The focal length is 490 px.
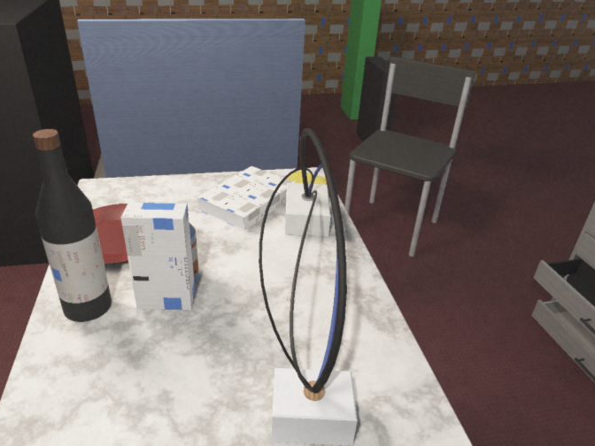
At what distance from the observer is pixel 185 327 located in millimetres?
761

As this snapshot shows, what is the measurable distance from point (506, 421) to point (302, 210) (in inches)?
50.05

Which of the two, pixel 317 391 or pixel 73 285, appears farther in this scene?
pixel 73 285

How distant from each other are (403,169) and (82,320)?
1.818 meters

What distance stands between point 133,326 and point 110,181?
1.630ft

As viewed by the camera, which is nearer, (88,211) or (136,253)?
(88,211)

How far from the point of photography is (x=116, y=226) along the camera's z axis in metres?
0.976

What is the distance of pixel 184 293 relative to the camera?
774mm

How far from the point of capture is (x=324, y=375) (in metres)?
0.578

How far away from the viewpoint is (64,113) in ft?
7.641

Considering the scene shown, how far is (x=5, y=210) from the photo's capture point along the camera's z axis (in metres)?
2.128

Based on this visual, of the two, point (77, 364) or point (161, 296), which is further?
point (161, 296)

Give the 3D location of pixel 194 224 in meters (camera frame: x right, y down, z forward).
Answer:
(-0.213, 0.003, 1.006)

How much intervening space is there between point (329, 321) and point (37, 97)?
1729 millimetres

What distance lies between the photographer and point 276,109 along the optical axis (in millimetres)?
1516

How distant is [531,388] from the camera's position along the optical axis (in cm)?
186.3

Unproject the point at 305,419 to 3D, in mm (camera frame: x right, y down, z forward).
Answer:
(9, 232, 581)
